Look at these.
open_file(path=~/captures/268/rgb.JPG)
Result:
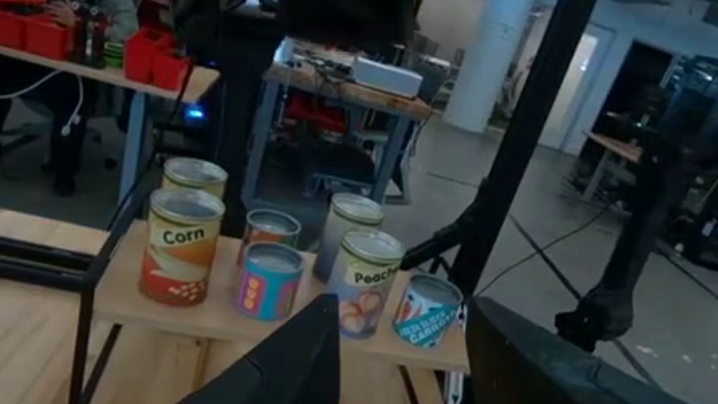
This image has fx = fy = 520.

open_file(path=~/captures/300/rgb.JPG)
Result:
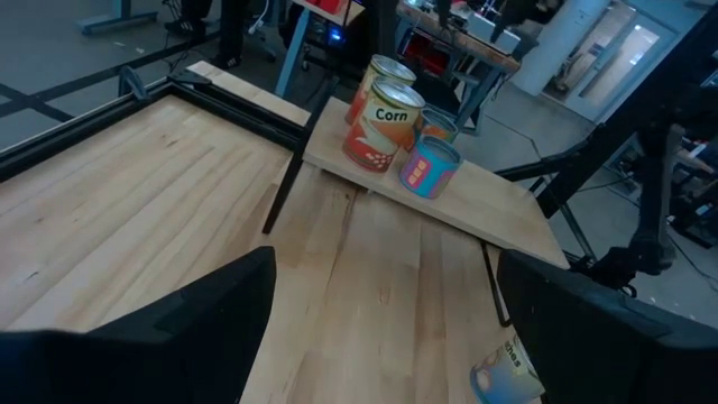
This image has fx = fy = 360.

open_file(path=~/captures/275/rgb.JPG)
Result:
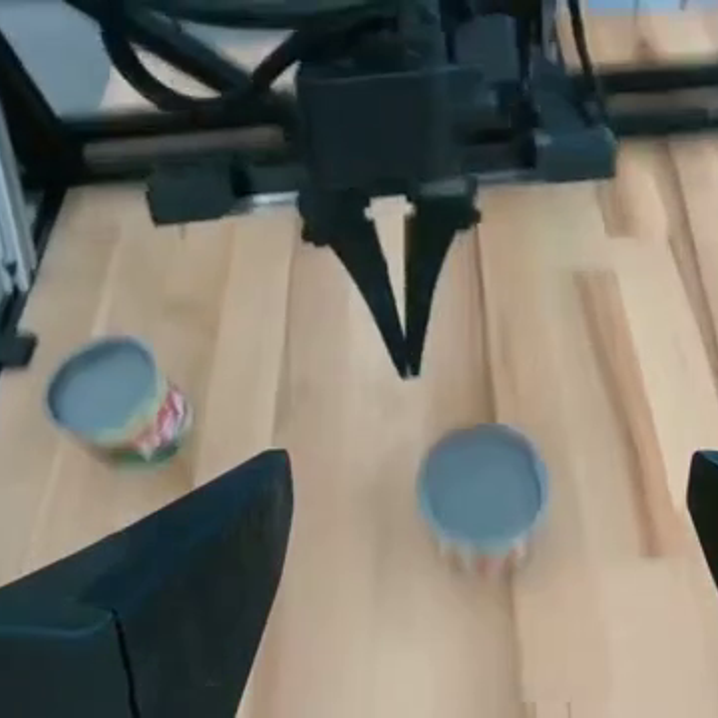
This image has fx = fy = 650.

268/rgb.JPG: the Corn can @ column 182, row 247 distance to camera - 0.479m
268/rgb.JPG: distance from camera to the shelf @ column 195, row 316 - 0.505m
